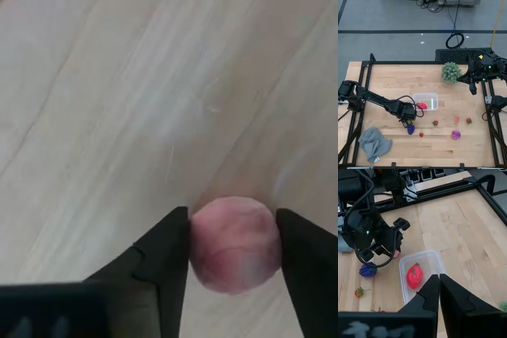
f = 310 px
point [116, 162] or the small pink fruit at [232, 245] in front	the small pink fruit at [232, 245]
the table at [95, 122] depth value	0.112 m
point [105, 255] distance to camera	0.124 m
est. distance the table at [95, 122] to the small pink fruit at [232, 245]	0.064 m
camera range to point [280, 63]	0.096 m
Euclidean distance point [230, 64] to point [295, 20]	0.024 m
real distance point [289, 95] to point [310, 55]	0.014 m
